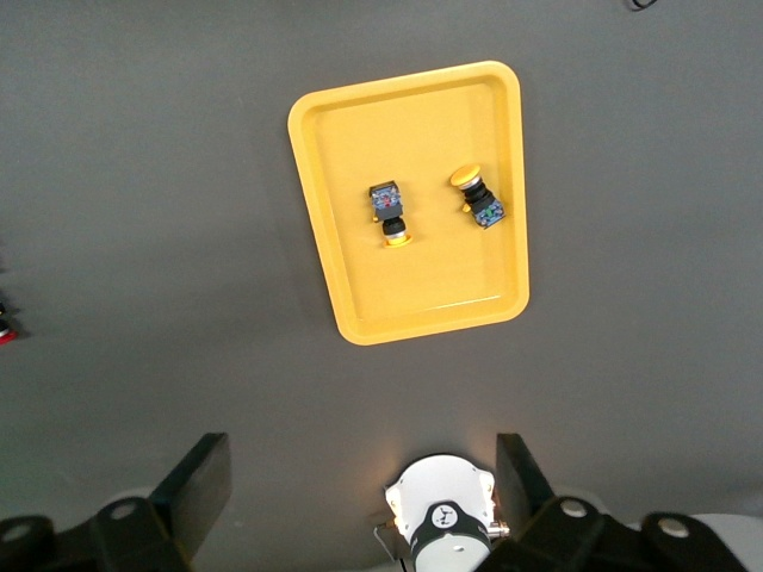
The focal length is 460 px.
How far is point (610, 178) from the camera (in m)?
0.595
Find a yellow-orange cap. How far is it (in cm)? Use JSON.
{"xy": [467, 172], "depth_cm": 55.8}
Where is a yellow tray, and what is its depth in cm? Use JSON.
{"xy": [409, 130], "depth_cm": 55.6}
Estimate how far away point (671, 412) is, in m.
0.768
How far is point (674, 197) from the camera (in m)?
0.609
